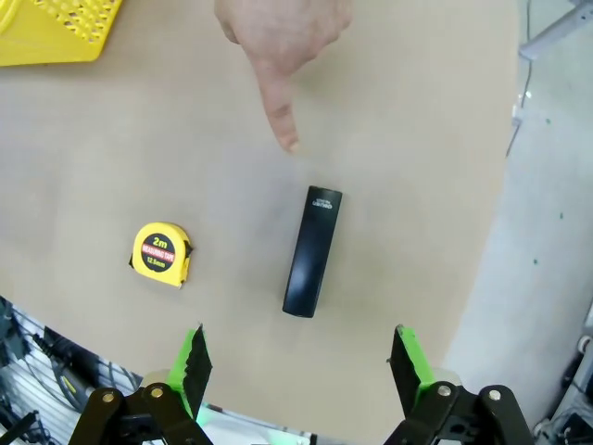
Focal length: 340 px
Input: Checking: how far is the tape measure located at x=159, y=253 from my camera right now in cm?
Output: 31.4
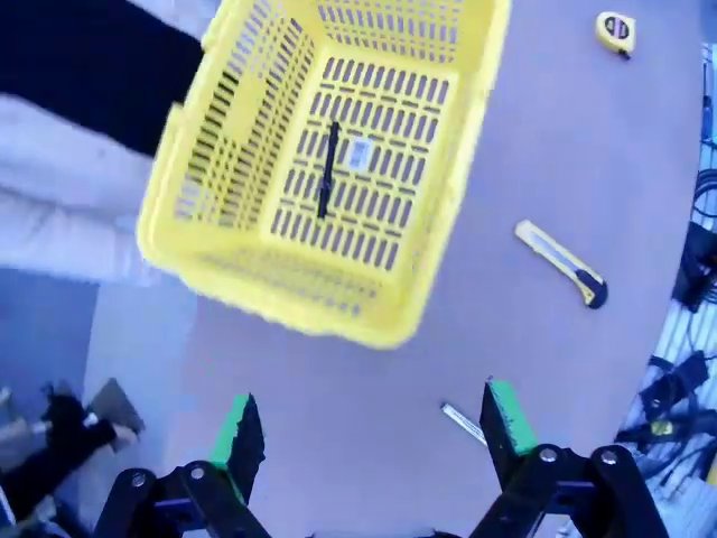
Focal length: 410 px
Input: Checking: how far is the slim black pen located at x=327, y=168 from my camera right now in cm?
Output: 47.3
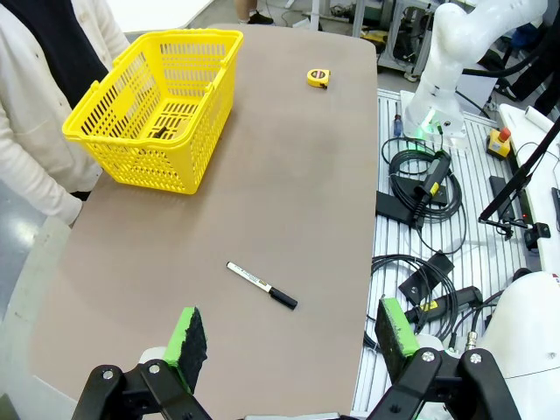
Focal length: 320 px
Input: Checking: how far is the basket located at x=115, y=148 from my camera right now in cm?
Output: 46.2
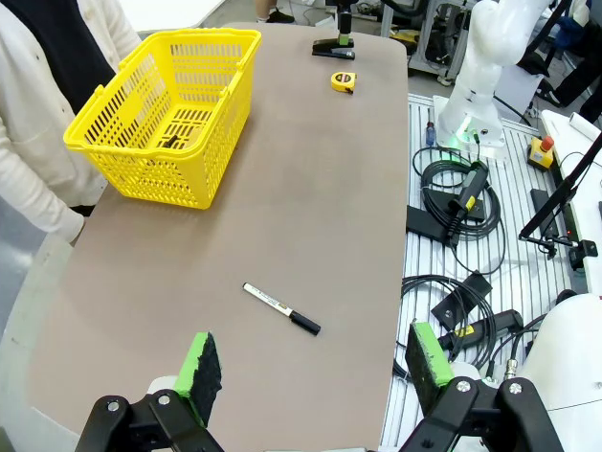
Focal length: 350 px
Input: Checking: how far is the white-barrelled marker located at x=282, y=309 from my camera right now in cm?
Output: 51.3
